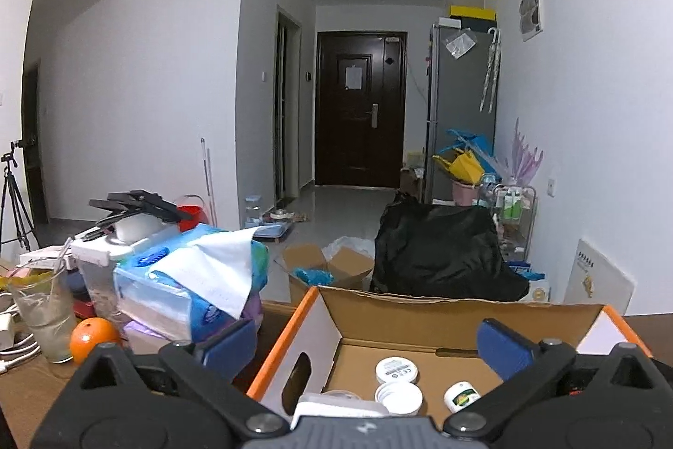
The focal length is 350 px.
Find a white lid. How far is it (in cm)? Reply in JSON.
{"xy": [396, 367], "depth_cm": 32.1}
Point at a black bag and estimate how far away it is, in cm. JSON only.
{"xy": [430, 250], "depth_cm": 136.5}
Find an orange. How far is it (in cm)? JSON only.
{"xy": [92, 332], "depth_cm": 26.1}
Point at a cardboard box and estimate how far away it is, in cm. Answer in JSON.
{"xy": [350, 267], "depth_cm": 172.9}
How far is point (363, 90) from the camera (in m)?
4.213
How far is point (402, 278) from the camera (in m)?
1.330
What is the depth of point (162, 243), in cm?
30.4
